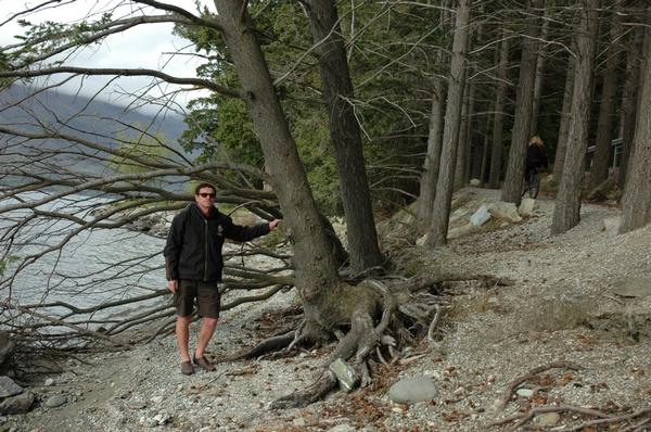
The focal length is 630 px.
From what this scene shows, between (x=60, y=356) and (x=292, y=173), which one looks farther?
(x=60, y=356)

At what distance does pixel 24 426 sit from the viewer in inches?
271

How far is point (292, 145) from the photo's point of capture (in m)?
7.32

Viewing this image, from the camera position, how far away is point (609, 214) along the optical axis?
41.1 feet

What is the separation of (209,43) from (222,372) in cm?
500

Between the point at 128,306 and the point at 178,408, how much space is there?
8851mm

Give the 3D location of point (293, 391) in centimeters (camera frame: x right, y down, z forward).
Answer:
(-32, 174, 623)

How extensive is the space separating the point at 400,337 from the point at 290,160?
237 centimetres

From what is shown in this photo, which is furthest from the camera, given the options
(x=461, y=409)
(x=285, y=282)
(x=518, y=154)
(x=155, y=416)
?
(x=518, y=154)

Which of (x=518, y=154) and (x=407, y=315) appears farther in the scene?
(x=518, y=154)

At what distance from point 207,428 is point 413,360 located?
6.87ft

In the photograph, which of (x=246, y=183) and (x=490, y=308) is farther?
(x=246, y=183)

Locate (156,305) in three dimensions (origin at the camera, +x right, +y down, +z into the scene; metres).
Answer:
(-3.99, 2.12, 14.85)

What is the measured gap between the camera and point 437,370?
585 centimetres

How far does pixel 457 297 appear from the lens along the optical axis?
788 cm

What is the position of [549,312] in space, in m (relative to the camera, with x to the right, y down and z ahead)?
(2.30, 0.98, 6.44)

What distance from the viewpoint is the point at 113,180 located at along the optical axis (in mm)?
6789

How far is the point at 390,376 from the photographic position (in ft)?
20.1

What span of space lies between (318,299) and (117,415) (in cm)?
250

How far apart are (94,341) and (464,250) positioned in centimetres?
682

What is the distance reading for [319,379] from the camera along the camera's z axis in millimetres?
6148

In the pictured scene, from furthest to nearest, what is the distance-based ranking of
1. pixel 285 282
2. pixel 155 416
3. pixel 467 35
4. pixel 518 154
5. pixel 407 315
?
pixel 518 154, pixel 467 35, pixel 285 282, pixel 407 315, pixel 155 416

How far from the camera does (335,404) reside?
5762mm
